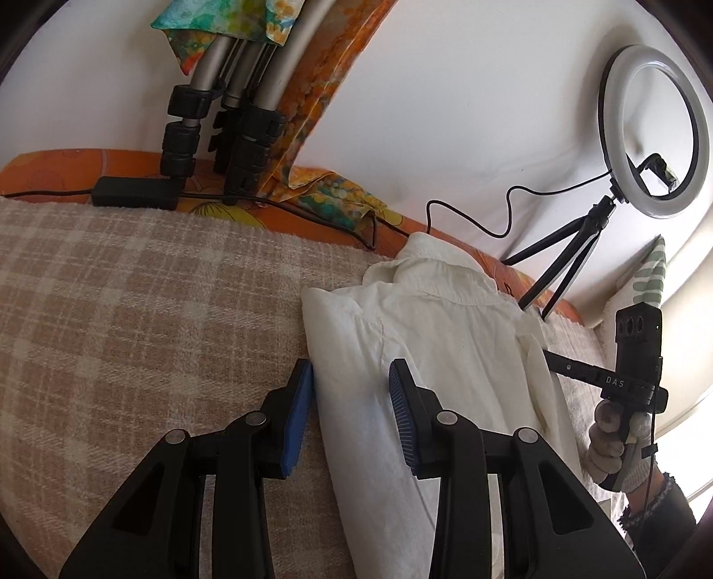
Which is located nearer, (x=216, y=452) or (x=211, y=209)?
(x=216, y=452)

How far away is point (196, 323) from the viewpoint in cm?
11.3

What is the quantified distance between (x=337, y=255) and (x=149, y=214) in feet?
0.434

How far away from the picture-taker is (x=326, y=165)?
22.6cm

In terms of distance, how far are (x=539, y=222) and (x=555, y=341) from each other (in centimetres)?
17.5

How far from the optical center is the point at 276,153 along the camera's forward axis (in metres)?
0.161

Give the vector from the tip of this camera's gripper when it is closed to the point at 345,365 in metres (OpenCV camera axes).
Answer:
(-0.003, -0.002, -0.012)

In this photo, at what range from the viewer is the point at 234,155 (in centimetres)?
14.9

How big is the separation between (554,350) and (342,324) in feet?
1.085

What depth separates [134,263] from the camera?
11.1 cm

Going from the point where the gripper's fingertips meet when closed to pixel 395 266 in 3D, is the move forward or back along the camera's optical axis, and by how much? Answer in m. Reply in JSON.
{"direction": "forward", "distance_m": 0.057}

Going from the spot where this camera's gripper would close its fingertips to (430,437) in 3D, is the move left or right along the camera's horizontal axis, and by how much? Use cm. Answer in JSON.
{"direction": "right", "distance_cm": 2.3}

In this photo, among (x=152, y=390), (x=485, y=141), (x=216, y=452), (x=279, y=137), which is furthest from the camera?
(x=485, y=141)

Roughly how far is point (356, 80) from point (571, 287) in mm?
661

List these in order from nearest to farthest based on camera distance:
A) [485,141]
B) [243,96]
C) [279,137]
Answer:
[243,96] < [279,137] < [485,141]

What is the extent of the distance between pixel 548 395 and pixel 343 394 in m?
0.187

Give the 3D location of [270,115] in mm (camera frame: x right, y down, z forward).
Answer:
(-48, -105, 131)

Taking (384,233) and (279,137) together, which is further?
(384,233)

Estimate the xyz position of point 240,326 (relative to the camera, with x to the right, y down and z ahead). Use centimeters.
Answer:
(-5.4, 1.6, 12.4)

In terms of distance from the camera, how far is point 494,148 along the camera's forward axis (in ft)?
0.735

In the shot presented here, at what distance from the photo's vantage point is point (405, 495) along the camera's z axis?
0.279ft

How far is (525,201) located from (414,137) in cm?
18.6

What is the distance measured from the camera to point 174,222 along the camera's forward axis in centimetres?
13.8

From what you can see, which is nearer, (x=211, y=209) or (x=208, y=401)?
(x=208, y=401)

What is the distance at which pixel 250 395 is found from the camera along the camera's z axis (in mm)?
106

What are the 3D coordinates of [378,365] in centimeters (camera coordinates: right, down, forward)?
(1.2, 3.4, 12.6)

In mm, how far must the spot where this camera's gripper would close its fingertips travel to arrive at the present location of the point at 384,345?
20
